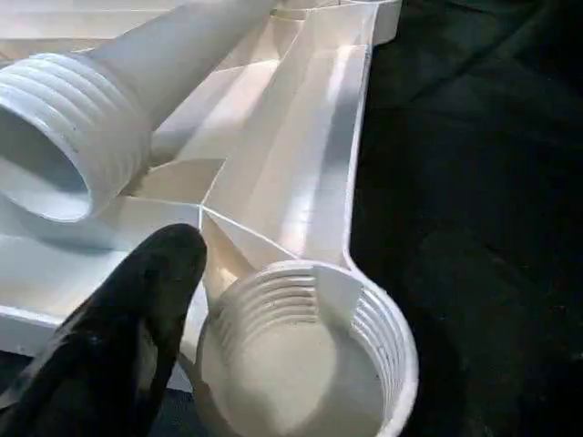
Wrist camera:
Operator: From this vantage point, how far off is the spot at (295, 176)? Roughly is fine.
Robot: Roughly 19 cm from the viewpoint.
